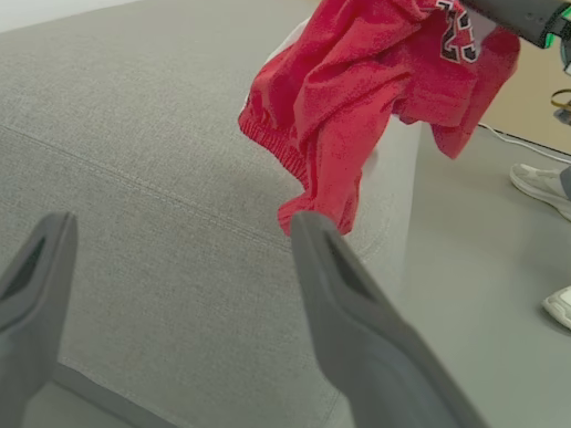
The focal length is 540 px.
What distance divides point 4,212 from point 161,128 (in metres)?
0.161

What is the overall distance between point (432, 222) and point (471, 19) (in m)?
1.010

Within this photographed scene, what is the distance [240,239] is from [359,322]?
1.186 feet

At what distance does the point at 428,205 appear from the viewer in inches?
53.07

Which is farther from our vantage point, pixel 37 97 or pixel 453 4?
pixel 37 97

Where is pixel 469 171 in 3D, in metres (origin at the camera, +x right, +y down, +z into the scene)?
(0.497, -0.119, 1.599)

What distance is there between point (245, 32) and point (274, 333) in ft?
1.589

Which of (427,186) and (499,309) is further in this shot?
(427,186)

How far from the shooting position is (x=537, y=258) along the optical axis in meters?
1.284

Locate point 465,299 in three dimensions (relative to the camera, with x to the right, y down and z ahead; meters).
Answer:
(0.318, 0.152, 1.077)

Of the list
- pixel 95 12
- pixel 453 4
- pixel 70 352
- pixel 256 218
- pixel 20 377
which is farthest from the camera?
pixel 95 12

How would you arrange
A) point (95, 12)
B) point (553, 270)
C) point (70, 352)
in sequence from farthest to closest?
point (553, 270) > point (95, 12) > point (70, 352)

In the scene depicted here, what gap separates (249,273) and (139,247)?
3.67 inches

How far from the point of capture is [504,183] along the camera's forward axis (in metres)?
1.597

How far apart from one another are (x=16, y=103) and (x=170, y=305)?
23.2 centimetres

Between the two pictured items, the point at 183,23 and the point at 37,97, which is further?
the point at 183,23

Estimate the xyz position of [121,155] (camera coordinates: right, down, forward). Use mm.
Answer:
(-140, -49, 451)

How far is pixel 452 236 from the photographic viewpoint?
1260 millimetres

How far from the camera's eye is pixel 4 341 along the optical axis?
0.238 feet

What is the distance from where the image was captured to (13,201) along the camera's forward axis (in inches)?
18.02

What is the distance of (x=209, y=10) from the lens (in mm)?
849

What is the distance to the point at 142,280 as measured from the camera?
454 mm

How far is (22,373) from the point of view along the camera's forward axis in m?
0.077
